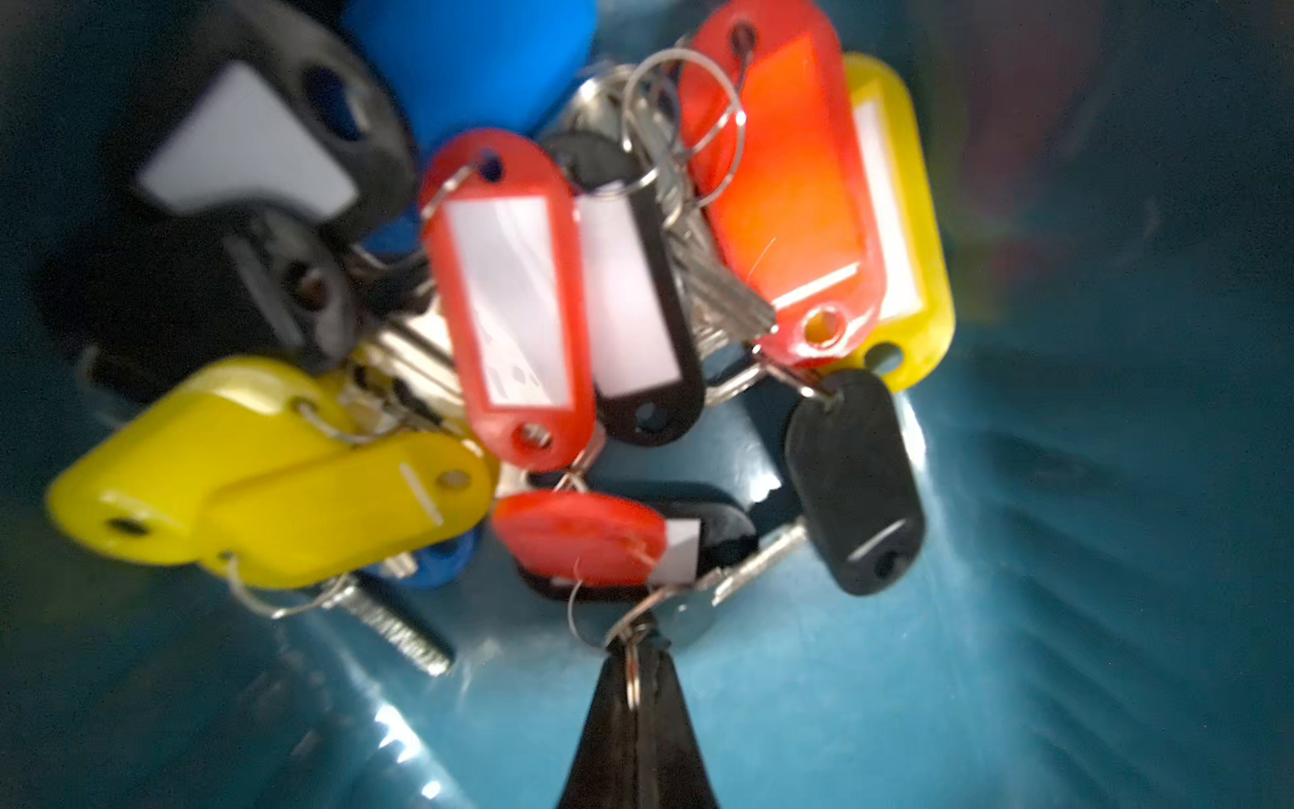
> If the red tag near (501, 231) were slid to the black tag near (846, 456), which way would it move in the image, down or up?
down
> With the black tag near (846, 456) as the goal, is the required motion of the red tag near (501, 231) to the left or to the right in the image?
right
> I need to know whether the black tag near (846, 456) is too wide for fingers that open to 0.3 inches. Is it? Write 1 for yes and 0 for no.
1
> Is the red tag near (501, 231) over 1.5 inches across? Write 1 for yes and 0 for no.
0
